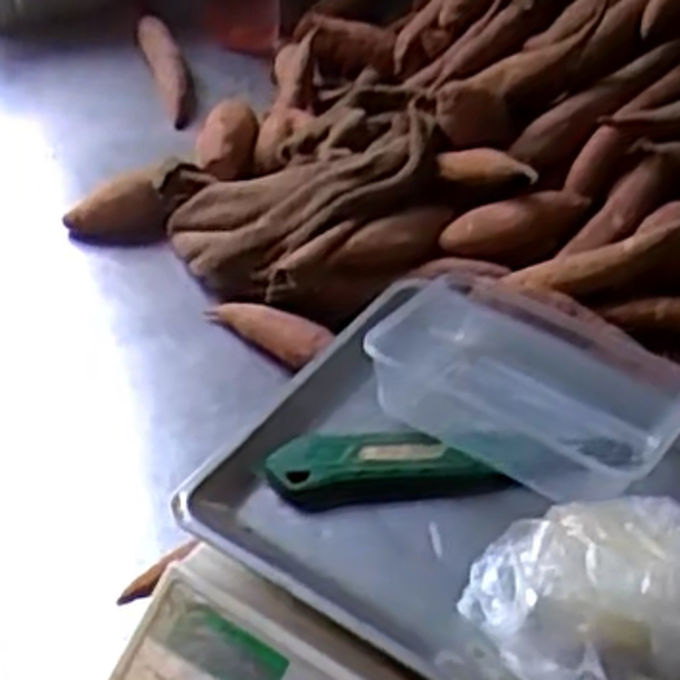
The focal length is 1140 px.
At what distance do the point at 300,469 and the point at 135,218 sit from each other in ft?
1.137

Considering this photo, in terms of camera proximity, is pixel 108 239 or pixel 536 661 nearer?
pixel 536 661

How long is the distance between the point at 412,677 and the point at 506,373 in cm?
21.3

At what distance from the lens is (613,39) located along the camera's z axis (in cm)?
85.1

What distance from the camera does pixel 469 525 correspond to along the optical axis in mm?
605

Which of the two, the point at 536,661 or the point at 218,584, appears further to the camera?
the point at 218,584

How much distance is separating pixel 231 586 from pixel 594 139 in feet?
1.365

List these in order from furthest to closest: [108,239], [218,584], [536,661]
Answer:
[108,239] > [218,584] > [536,661]

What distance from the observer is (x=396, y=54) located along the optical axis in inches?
37.42

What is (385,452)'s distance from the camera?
2.032 feet

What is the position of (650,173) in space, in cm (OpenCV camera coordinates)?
(20.5, -10.7, 79.9)

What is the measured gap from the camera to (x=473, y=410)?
0.634 m

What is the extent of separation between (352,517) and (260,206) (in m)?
0.297

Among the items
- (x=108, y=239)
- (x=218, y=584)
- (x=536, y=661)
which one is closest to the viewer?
(x=536, y=661)

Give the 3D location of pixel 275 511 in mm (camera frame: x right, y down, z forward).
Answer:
(-34, 92, 603)

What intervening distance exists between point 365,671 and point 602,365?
250 millimetres

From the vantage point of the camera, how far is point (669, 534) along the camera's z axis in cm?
54.6

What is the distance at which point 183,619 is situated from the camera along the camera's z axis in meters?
0.580

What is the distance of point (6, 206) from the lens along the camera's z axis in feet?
3.319

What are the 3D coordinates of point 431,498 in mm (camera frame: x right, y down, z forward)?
(49, 86, 615)

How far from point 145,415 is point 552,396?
0.273m

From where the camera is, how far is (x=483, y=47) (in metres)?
0.907
